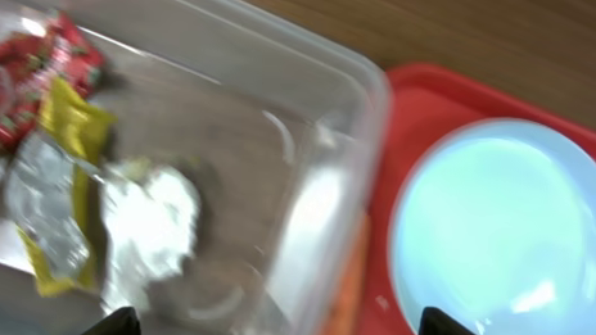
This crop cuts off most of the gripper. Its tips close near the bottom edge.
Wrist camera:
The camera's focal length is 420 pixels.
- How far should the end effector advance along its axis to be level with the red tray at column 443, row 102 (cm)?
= 23.1
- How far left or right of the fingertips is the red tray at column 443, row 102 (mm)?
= 119 right
